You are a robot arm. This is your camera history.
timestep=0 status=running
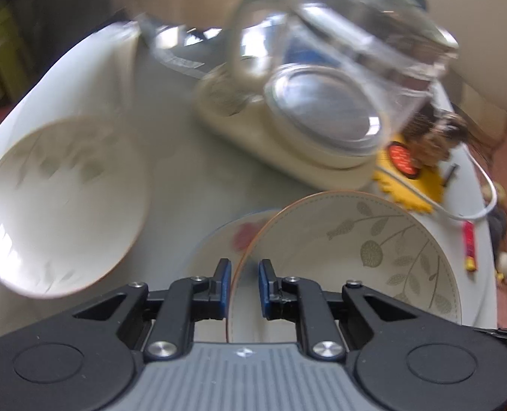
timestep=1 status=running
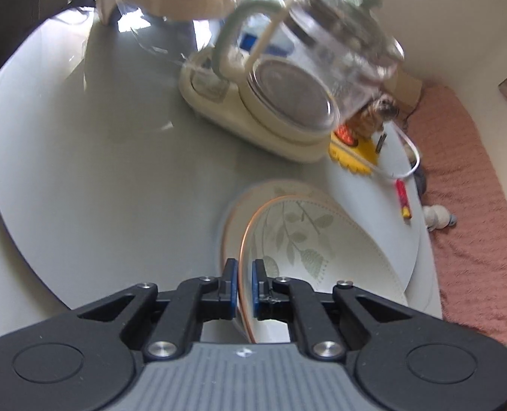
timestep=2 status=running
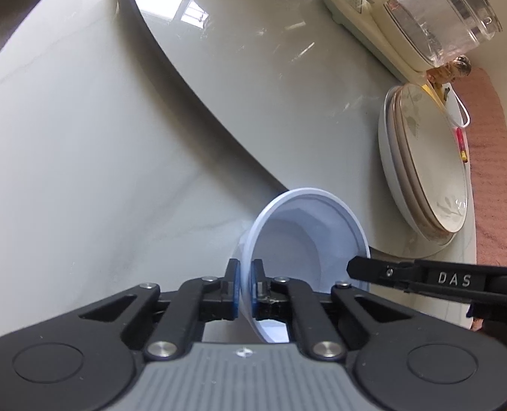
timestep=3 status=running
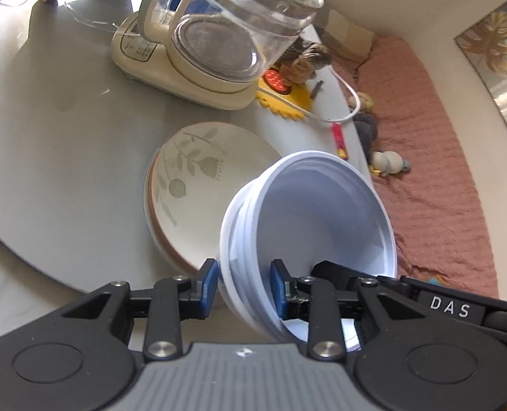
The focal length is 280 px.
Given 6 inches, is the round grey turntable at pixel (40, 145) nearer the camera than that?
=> nope
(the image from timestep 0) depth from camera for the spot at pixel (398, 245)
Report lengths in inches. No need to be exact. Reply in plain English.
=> Measured from the camera, the spot at pixel (398, 245) is 8 inches away.
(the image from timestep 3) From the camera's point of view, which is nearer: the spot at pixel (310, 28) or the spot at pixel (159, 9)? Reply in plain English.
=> Of the spot at pixel (310, 28) and the spot at pixel (159, 9), the camera is closer to the spot at pixel (159, 9).
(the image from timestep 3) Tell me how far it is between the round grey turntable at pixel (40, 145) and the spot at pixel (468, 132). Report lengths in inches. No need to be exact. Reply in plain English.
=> distance from the round grey turntable at pixel (40, 145) to the spot at pixel (468, 132) is roughly 76 inches
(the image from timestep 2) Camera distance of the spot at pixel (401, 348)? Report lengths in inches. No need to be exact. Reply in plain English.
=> The distance between the lens and the spot at pixel (401, 348) is 2 inches.
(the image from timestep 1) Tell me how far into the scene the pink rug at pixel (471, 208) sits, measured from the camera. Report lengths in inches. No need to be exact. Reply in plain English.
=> Along the camera's viewing axis, the pink rug at pixel (471, 208) is 48 inches out.
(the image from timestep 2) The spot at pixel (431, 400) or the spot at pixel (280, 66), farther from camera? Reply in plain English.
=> Between the spot at pixel (431, 400) and the spot at pixel (280, 66), the greater distance from the camera belongs to the spot at pixel (280, 66).
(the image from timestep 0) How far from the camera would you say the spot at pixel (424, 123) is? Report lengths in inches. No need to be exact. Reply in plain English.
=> Looking through the camera, the spot at pixel (424, 123) is about 14 inches away.
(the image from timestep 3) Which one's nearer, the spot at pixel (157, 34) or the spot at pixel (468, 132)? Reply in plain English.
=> Between the spot at pixel (157, 34) and the spot at pixel (468, 132), the one more in the foreground is the spot at pixel (157, 34).
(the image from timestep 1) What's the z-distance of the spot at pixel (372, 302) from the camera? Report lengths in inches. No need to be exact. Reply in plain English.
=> The spot at pixel (372, 302) has a depth from the camera of 3 inches.
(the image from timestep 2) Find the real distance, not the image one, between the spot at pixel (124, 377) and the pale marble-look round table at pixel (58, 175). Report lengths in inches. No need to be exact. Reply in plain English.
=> The vector from the spot at pixel (124, 377) to the pale marble-look round table at pixel (58, 175) has a length of 6 inches.
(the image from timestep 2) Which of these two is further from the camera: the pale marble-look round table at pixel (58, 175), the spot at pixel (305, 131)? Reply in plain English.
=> Of the two, the pale marble-look round table at pixel (58, 175) and the spot at pixel (305, 131), the farther is the spot at pixel (305, 131).
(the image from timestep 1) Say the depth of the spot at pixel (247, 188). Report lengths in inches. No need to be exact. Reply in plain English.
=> Measured from the camera, the spot at pixel (247, 188) is 13 inches away.
